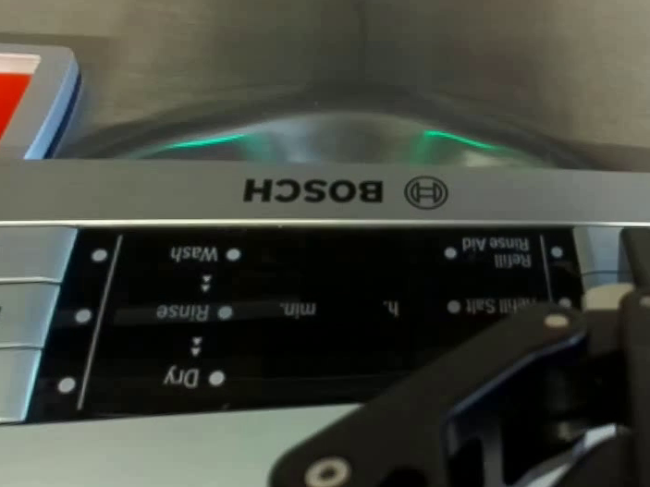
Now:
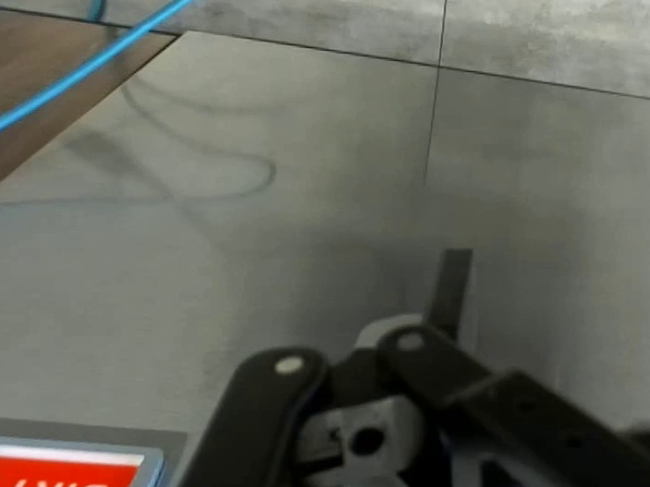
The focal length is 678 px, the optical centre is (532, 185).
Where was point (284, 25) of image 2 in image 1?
out of view
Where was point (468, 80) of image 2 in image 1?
out of view
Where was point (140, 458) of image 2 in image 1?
[33, 61]
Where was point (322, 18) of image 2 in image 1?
out of view
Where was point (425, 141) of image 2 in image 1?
out of view
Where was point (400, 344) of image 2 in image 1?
on the gripper
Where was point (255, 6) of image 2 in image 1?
out of view
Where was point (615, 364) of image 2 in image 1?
out of view
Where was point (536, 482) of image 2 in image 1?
on the gripper
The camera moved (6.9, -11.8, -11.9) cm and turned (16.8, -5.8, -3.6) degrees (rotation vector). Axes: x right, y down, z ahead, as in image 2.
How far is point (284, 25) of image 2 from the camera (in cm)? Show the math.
In image 1: out of view, so can't triangulate
Estimated depth ≈ 91.5 cm
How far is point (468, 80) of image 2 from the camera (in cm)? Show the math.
In image 1: out of view, so can't triangulate
Estimated depth ≈ 82.3 cm
